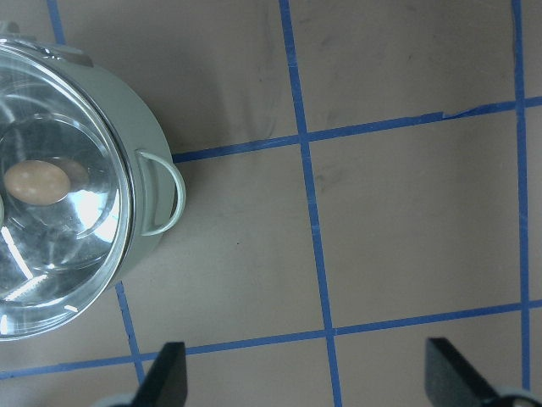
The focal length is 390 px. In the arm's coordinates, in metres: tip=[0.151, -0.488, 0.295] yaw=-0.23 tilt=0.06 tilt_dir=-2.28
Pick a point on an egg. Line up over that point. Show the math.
Egg: pixel (35, 181)
Spot straight below the gripper: (291, 216)
Error right in the image ≈ -0.245 m
Error up in the image ≈ 0.050 m
Image right, in the arm's axes = (cos(yaw), sin(yaw)) = (cos(-0.23), sin(-0.23)) = (0.974, -0.228)
Image up, in the arm's axes = (-sin(yaw), cos(yaw)) = (0.228, 0.974)
Move = error right · image right + error up · image up = -0.245 · (0.974, -0.228) + 0.050 · (0.228, 0.974) = (-0.227, 0.105) m
New position = tip + move = (0.151, -0.488) + (-0.227, 0.105) = (-0.076, -0.383) m
Length of the move = √((-0.227)² + 0.105²) = 0.250 m
Already lined up (within 0.02 m)? 0.250 ≥ 0.02, so no
